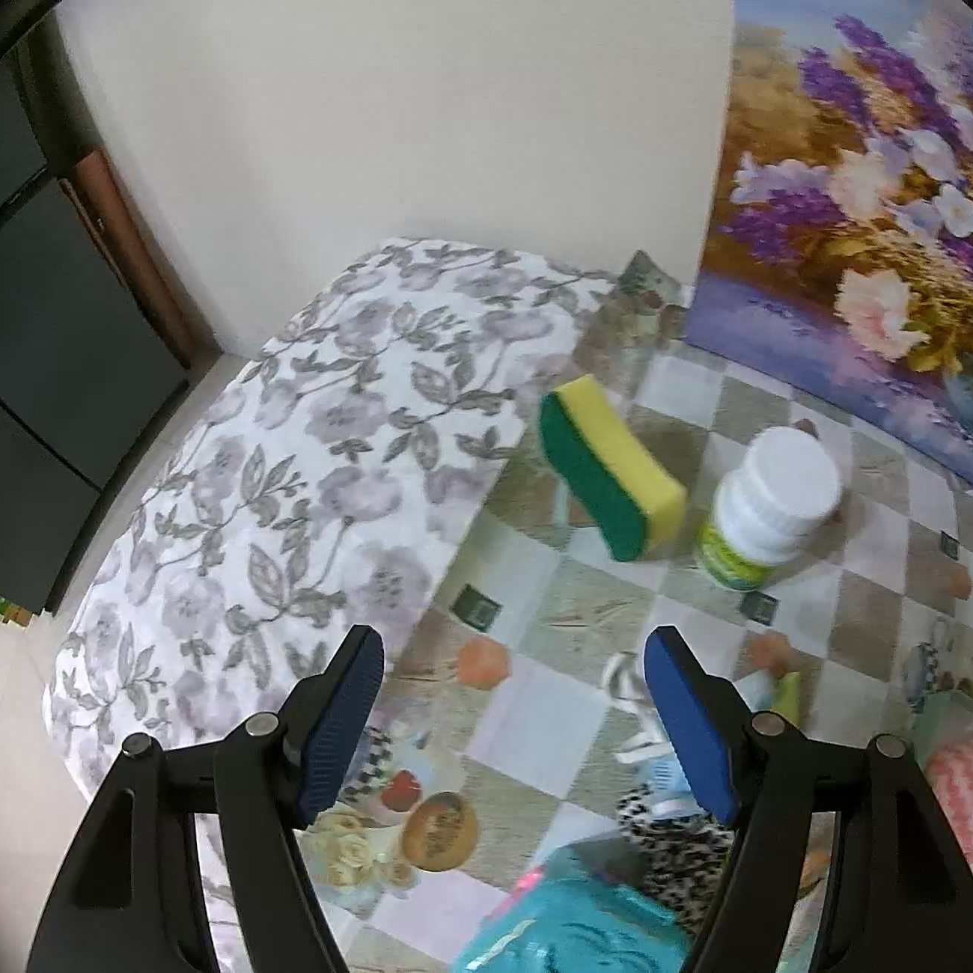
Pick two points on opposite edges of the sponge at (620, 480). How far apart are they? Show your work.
True size ≈ 10.0 cm
Endpoints: (557, 386), (663, 544)
Size in pixels = sqrt((663 - 557)^2 + (544 - 386)^2) = 190 px
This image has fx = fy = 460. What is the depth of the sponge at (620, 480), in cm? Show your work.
Distance = focal length * true size / size in pixels = 460 * 10.0 / 190 = 24.2 cm
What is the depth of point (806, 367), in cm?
31.5
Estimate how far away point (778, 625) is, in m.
0.251
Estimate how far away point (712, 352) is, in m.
0.358
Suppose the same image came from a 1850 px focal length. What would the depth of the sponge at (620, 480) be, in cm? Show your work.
Distance = focal length * true size / size in pixels = 1850 * 10.0 / 190 = 97.4 cm
